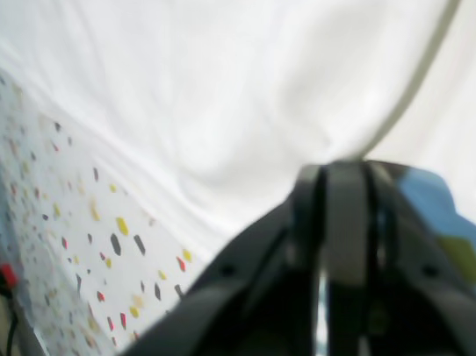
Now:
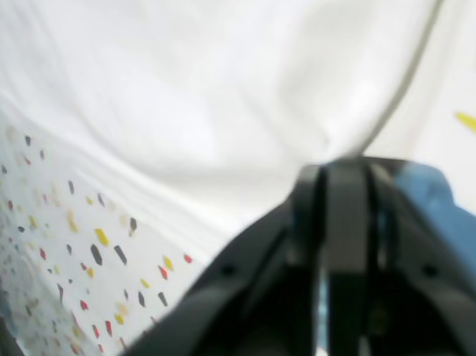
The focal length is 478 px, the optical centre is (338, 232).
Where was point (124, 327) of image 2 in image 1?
[138, 320]
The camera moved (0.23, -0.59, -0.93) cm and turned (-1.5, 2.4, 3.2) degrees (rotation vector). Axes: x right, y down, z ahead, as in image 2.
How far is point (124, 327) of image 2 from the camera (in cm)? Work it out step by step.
Same point in image 1: (138, 320)
Lens distortion: small
With the camera's turn undone = (138, 320) rotated by (1.5, -2.4, -3.2) degrees = (120, 320)
Parallax in y = 320 − 327 = -7 px, too small to triangulate
Estimated depth ≈ 27.9 cm
